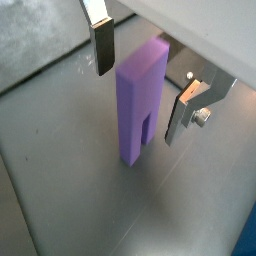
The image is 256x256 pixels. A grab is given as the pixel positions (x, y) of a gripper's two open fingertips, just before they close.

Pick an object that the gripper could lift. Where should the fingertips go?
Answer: [[115, 116], [168, 77]]

